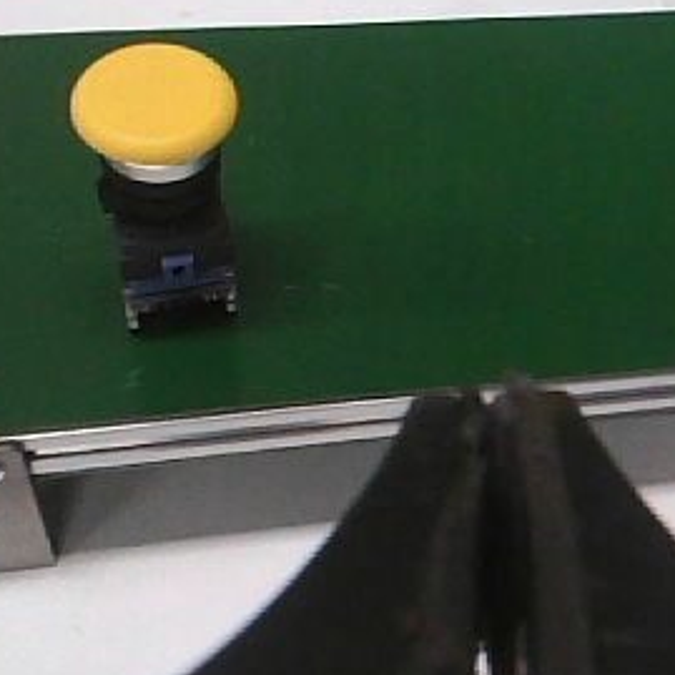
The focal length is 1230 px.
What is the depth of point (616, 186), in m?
0.39
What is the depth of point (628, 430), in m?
0.41
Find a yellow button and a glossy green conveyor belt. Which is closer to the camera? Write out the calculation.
Yellow button: at (154, 101), depth: about 29.0 cm
Glossy green conveyor belt: at (590, 194), depth: about 38.8 cm
Depths: 29.0 < 38.8
Answer: yellow button
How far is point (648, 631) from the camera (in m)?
0.08
